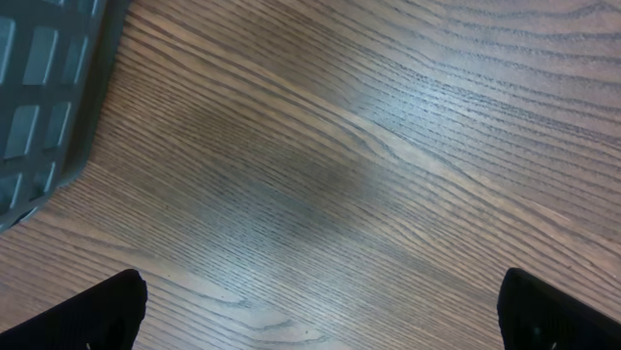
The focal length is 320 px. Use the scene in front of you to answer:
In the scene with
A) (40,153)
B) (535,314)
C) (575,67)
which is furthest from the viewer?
(575,67)

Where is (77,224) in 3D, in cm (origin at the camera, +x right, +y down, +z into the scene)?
(-17.6, 3.7, 23.8)

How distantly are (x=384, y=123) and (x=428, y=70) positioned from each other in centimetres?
4.3

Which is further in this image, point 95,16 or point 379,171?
point 379,171

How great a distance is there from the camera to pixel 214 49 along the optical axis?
205mm

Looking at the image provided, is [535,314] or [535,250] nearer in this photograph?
[535,314]

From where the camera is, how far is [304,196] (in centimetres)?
22.4

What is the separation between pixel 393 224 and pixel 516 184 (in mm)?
88

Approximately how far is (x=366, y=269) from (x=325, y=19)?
17.4 centimetres

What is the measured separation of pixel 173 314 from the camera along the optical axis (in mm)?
251

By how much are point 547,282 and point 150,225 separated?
0.974ft

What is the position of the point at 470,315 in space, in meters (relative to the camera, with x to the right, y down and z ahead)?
(0.121, 0.107, 0.238)

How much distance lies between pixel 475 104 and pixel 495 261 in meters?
0.115

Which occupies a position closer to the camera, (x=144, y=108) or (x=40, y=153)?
(x=40, y=153)

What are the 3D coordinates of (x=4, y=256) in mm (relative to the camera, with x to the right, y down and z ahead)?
(-239, 64, 247)

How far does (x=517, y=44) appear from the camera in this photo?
0.197 m

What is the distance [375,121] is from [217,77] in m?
0.108

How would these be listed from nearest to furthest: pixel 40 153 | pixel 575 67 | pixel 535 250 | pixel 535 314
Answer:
pixel 535 314, pixel 40 153, pixel 575 67, pixel 535 250

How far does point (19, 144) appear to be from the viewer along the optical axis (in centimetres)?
14.5

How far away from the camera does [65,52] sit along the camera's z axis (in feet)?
0.502

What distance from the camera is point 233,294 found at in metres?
0.245

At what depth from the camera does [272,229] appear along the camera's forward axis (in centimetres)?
23.1

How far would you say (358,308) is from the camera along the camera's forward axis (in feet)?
0.794
